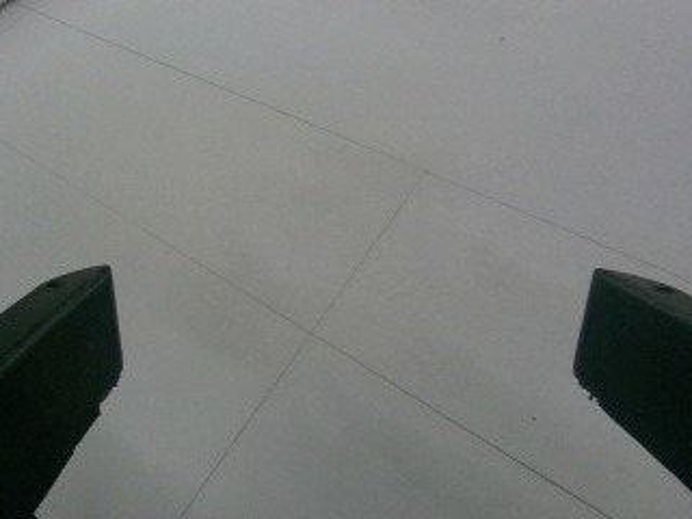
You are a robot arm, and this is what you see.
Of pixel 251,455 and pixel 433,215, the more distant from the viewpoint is pixel 433,215.
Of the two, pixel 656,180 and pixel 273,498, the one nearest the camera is pixel 273,498.
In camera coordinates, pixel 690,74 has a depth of 24cm.
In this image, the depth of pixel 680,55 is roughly 24cm.
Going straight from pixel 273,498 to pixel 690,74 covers 26cm.
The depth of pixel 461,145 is 23cm.
